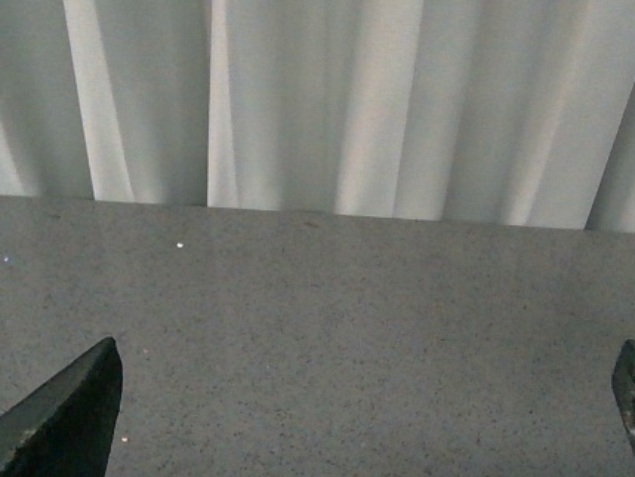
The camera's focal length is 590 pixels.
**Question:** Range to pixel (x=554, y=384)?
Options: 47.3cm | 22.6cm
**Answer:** 47.3cm

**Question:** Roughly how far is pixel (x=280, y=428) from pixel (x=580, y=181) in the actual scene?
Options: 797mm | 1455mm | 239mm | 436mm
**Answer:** 436mm

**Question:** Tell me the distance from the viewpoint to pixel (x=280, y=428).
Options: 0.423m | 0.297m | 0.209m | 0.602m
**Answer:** 0.423m

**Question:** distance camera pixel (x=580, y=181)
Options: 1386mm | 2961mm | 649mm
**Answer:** 649mm

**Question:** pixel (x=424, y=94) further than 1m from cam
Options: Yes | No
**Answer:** No

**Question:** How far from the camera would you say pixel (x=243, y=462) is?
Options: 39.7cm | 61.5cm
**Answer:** 39.7cm

